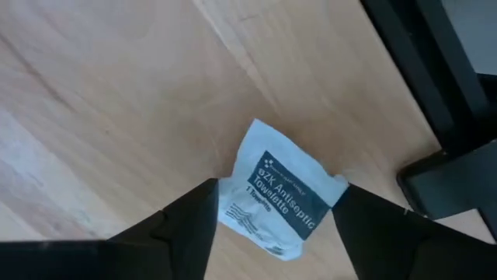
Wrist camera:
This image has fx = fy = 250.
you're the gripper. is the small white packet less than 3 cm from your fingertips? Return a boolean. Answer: true
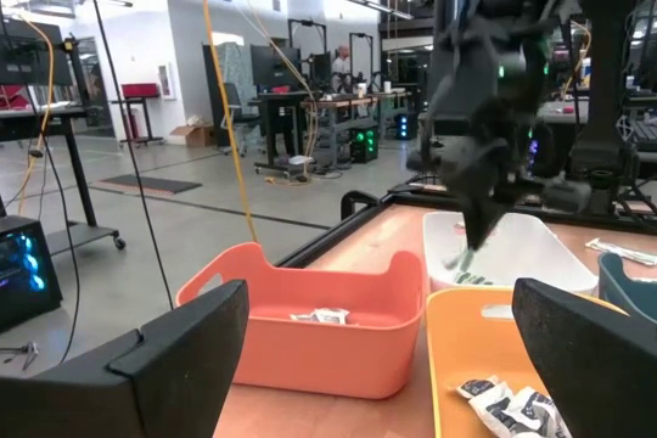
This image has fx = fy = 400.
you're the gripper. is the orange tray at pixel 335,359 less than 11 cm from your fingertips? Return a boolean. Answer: false
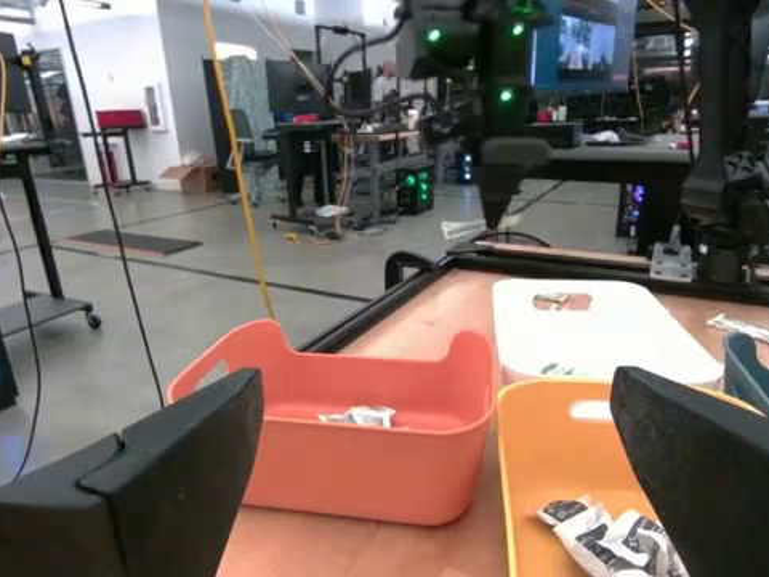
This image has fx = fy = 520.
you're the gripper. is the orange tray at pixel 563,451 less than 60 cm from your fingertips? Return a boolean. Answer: true
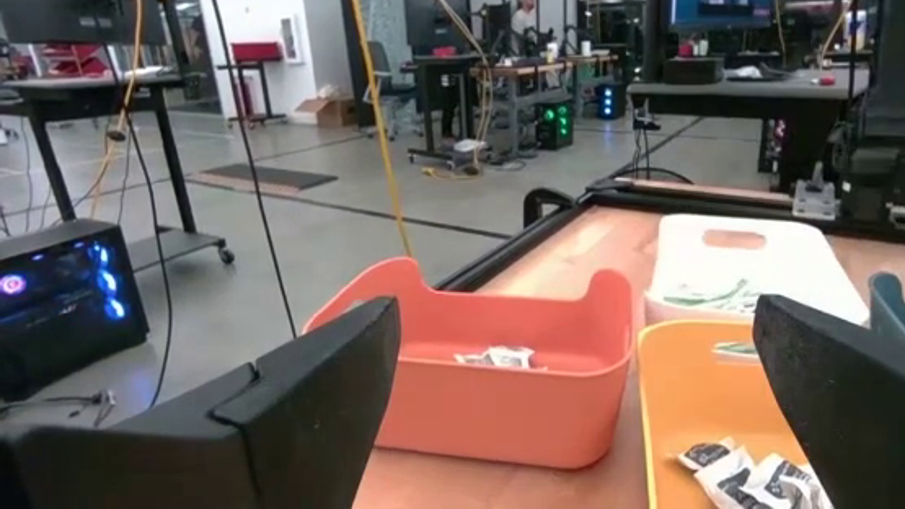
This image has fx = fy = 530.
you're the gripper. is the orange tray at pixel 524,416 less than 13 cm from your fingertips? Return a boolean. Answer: false
